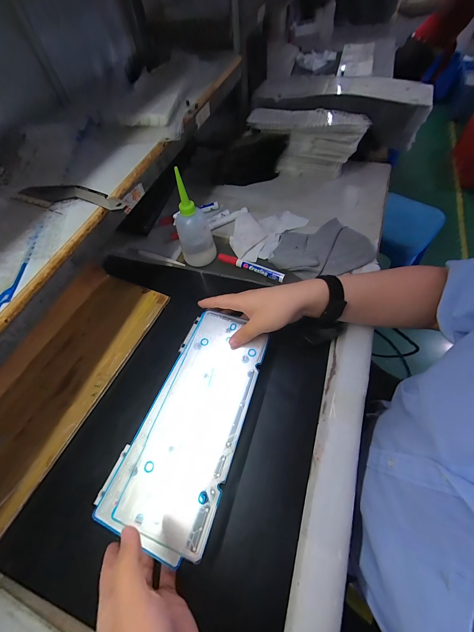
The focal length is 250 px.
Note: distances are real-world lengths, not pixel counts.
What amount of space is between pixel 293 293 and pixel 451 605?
0.291 meters

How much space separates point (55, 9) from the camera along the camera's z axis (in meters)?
0.425

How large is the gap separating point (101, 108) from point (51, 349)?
1.396ft

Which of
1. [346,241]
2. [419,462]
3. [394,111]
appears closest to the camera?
[419,462]

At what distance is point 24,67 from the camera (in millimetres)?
421

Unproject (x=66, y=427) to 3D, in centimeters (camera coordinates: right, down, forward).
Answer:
(-24.3, 15.8, 35.8)

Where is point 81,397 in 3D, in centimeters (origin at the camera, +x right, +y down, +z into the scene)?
(-23.5, 12.3, 38.0)

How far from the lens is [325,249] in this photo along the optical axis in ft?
1.656

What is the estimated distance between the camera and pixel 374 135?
604 mm

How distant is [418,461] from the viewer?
0.258 meters

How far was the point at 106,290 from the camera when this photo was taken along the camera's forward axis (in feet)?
1.566

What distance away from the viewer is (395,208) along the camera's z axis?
3.488 ft

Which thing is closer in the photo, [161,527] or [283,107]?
[161,527]

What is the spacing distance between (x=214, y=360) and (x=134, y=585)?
0.740ft

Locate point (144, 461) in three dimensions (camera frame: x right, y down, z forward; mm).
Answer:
(-112, 175, 304)

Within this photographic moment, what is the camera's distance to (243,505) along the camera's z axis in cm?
31.1

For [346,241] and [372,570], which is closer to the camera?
[372,570]

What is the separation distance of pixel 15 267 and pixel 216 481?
0.314 meters

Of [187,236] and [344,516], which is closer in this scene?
[344,516]

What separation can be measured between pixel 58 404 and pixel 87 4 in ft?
2.373

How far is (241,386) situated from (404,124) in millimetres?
757

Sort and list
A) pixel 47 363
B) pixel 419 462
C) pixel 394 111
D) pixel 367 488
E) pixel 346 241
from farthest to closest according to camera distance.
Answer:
pixel 394 111 → pixel 346 241 → pixel 47 363 → pixel 367 488 → pixel 419 462

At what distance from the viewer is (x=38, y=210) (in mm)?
300
